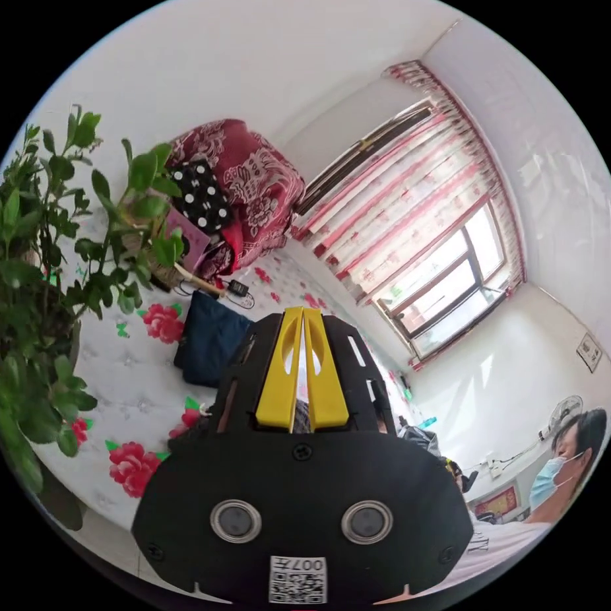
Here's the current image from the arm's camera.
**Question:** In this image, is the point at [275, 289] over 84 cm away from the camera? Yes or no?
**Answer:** Yes.

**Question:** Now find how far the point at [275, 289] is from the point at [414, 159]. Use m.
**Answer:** roughly 1.892 m

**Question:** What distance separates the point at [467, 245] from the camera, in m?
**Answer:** Approximately 1.951 m.

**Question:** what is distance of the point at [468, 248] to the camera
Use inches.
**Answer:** Depth: 77.5 in.

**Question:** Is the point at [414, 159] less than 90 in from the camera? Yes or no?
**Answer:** Yes.

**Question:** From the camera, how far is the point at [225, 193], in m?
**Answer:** It's about 0.742 m away.

